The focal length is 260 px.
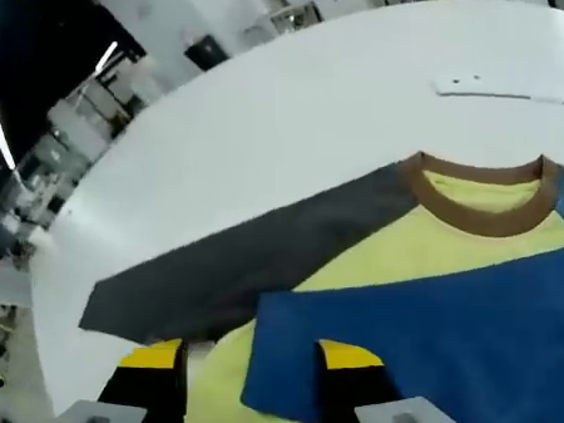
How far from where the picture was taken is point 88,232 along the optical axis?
54.2 cm

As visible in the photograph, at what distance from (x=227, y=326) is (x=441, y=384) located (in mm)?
158

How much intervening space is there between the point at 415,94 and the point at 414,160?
123 mm

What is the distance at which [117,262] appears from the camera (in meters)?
0.354

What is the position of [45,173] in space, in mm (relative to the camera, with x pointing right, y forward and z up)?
(-4878, 3903, 905)

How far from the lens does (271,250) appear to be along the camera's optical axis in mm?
224

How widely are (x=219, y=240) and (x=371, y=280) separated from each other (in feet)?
0.526

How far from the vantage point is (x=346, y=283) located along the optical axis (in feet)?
0.569

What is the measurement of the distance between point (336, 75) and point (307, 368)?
16.25 inches

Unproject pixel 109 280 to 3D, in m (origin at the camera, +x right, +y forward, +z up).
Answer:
(-0.259, 0.333, -0.103)

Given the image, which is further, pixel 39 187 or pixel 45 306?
pixel 39 187

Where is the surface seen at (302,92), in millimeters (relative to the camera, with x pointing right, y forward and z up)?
(38, 408, 196)

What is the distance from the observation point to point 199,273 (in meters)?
0.247

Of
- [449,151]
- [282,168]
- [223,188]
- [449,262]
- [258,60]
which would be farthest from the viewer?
[258,60]

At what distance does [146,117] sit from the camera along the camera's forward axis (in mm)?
1195

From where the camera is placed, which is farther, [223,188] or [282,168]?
[223,188]

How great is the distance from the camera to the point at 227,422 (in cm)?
13.7

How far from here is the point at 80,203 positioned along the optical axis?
83.0 cm

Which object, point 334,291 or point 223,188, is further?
point 223,188

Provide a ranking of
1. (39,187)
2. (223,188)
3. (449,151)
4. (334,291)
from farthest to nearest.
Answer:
(39,187) > (223,188) > (449,151) > (334,291)

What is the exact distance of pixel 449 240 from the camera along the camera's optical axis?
0.505ft

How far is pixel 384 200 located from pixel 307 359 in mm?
130

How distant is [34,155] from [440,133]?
20.986ft
